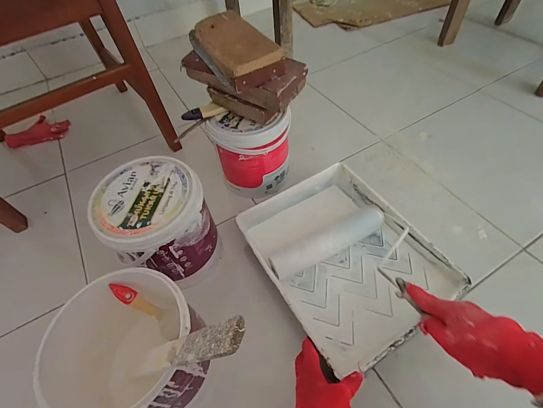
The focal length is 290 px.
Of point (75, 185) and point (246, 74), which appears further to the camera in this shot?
point (75, 185)

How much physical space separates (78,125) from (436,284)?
1.107 metres

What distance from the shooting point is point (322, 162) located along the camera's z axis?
759 millimetres

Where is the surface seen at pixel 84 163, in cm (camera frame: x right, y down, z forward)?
(-56.3, -12.2, 85.9)

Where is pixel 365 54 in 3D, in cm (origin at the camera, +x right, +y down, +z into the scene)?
(37.7, -60.0, 114.9)

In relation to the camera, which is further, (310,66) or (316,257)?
(310,66)

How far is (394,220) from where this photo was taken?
571mm

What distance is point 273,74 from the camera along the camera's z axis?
0.472m

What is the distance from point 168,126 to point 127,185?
0.318 meters

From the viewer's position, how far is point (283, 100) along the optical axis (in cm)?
48.3

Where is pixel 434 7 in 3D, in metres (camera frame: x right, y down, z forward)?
(0.721, -0.866, 1.266)

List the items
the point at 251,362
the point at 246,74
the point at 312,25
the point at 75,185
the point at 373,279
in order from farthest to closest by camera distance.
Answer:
the point at 312,25, the point at 75,185, the point at 251,362, the point at 373,279, the point at 246,74

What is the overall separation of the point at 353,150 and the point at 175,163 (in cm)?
48.2

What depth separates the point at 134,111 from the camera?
1.044 metres

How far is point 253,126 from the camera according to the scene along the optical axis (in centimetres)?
56.6

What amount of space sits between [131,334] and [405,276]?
50.6 centimetres

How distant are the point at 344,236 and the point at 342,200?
98 mm

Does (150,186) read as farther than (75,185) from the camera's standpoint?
No

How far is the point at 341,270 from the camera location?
0.551 metres

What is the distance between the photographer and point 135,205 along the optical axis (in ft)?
1.499

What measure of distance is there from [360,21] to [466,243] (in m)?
1.041

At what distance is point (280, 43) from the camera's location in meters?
0.813

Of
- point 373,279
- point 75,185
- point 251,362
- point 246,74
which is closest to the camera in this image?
point 246,74
